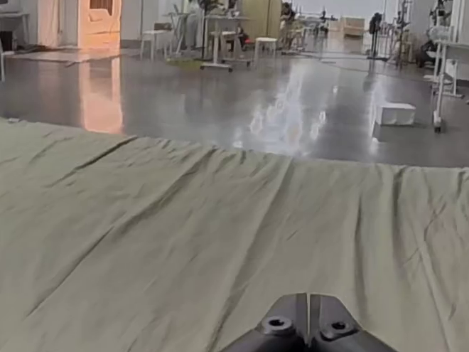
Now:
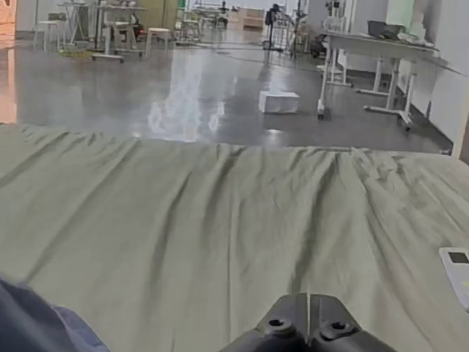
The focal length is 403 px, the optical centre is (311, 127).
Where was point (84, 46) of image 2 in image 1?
[190, 55]
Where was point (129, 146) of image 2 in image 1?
[285, 166]
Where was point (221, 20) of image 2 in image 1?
[322, 29]
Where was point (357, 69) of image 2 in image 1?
[468, 79]
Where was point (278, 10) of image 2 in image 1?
[380, 19]
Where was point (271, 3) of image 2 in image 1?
[373, 12]
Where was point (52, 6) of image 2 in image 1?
[157, 16]
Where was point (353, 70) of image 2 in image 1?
[463, 81]
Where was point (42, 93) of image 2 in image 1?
[149, 100]
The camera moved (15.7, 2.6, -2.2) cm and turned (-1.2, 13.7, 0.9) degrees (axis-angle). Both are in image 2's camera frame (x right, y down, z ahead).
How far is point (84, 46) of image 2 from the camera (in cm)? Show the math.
Match in image 1: (190, 55)
Lens distortion: too large to triangulate
Depth by eye ≈ 541.1 cm
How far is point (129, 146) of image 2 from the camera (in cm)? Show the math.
Match in image 1: (285, 166)
Lens distortion: too large to triangulate
Depth by eye ≈ 87.7 cm
